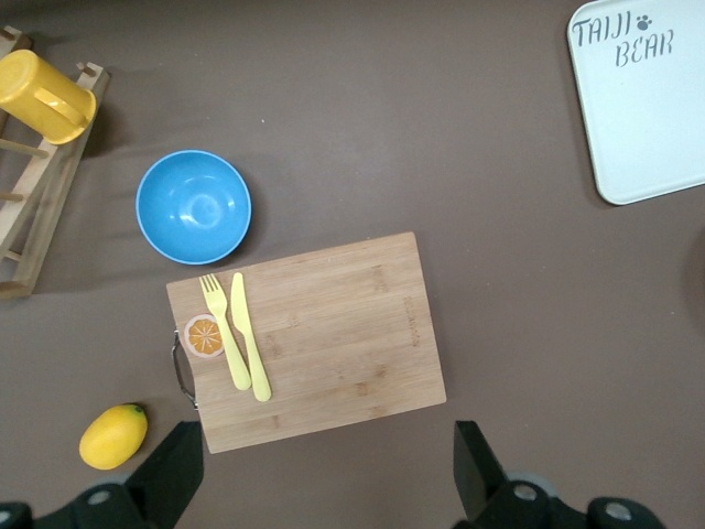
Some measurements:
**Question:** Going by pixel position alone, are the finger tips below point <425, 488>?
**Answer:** No.

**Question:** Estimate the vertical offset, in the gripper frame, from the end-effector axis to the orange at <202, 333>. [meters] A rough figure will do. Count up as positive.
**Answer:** -0.05

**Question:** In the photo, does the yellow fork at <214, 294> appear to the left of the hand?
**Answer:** Yes.

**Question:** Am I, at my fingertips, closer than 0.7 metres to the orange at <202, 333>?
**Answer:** Yes.

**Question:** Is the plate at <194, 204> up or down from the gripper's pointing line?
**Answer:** up

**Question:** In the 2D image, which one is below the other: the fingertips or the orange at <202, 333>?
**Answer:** The fingertips.

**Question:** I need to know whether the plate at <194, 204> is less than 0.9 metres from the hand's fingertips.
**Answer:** Yes.

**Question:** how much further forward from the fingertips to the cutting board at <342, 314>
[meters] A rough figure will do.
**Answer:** 0.40

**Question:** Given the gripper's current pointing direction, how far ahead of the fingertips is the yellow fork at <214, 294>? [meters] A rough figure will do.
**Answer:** 0.38

